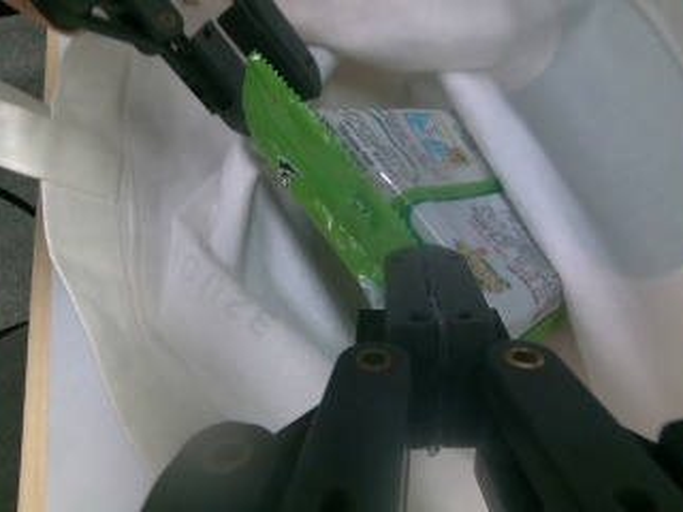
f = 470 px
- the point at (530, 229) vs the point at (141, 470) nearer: the point at (530, 229)
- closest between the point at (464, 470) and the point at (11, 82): the point at (464, 470)
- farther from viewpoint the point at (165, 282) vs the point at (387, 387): the point at (165, 282)
